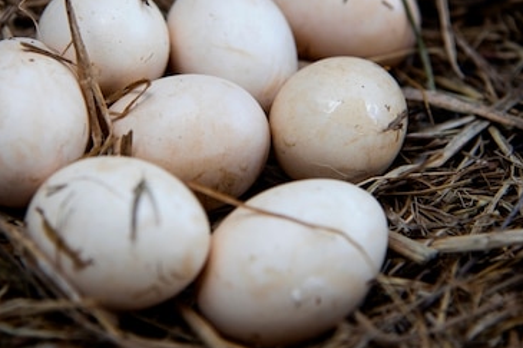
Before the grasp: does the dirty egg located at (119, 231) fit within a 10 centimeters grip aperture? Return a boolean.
true
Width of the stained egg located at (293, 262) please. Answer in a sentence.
Side to side, the width of the stained egg located at (293, 262) is about 4.2 centimeters.
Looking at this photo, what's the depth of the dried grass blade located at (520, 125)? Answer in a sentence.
The range from the camera to the dried grass blade located at (520, 125) is 39.4 centimeters.
